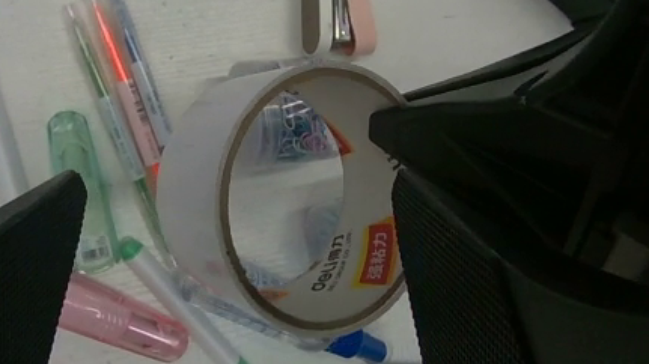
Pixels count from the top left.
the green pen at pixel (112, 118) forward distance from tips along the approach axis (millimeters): 130
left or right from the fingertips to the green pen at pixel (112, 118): left
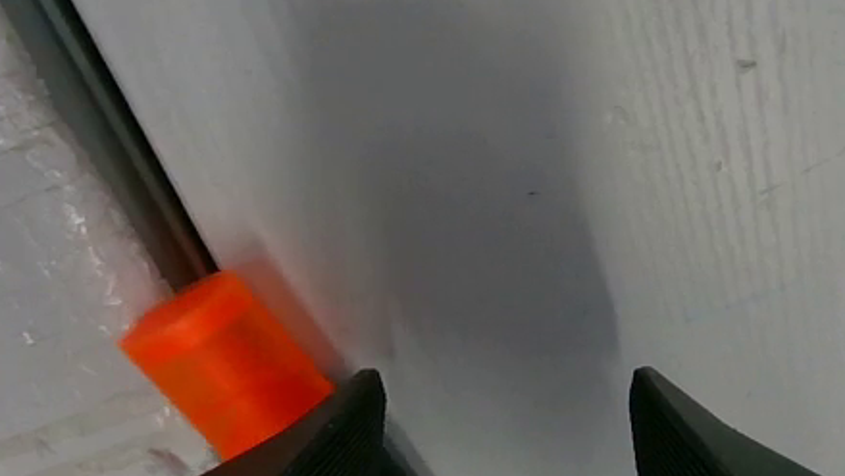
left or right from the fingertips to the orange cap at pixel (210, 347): left
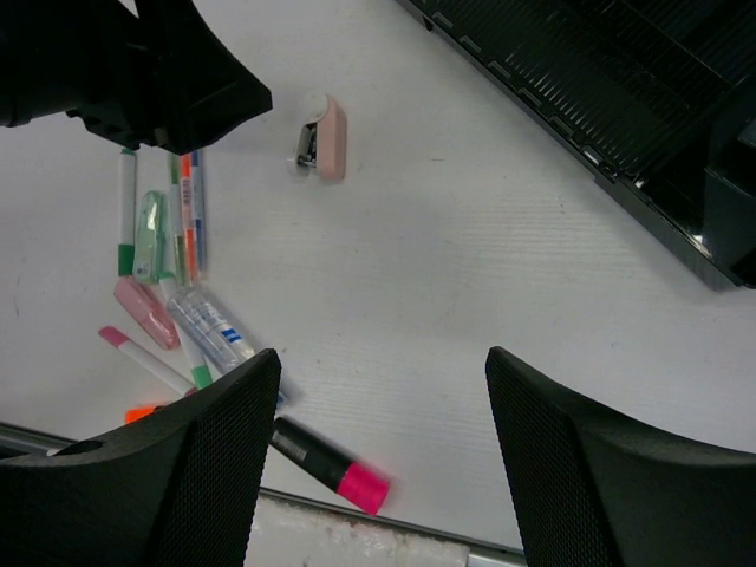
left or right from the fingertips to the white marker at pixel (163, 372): left
